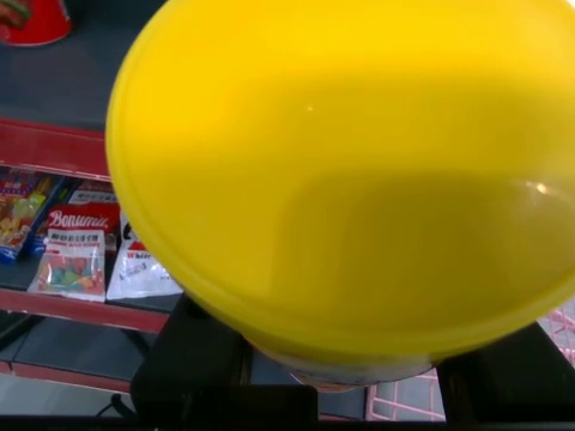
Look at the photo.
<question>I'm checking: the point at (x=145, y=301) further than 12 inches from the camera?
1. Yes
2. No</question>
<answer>1.</answer>
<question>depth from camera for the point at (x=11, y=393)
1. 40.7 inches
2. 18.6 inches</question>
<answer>1.</answer>
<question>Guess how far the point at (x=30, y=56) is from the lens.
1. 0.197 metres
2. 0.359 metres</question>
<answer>2.</answer>
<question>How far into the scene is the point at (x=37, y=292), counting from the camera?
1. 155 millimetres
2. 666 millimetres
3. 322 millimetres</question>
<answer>2.</answer>
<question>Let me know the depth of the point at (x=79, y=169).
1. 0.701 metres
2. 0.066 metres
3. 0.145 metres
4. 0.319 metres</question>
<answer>4.</answer>
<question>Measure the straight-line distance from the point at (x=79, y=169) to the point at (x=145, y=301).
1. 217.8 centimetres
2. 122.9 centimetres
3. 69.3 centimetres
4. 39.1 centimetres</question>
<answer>4.</answer>
